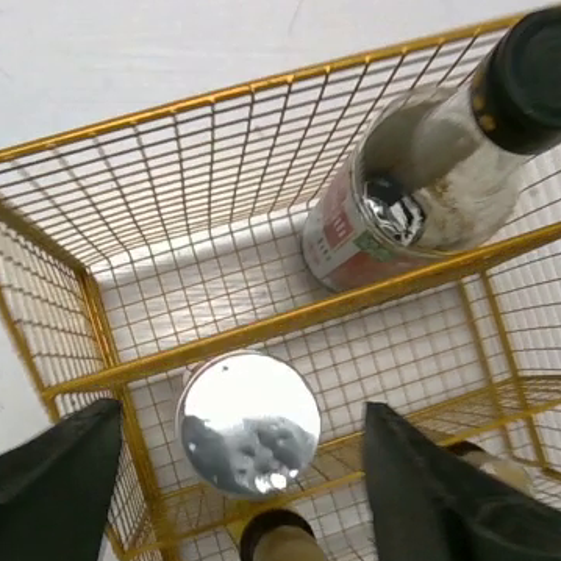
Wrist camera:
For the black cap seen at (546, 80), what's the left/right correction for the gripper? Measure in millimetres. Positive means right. 76
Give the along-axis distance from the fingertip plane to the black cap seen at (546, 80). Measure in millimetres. 66
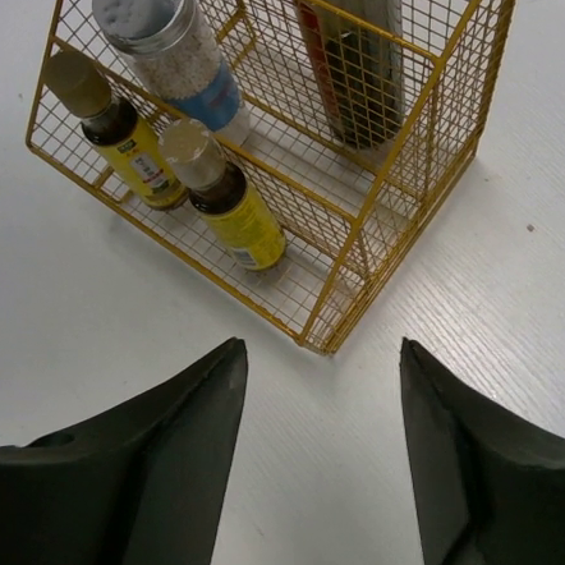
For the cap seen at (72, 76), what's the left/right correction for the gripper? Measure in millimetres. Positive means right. -148
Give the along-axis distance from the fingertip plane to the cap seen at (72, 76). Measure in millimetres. 189
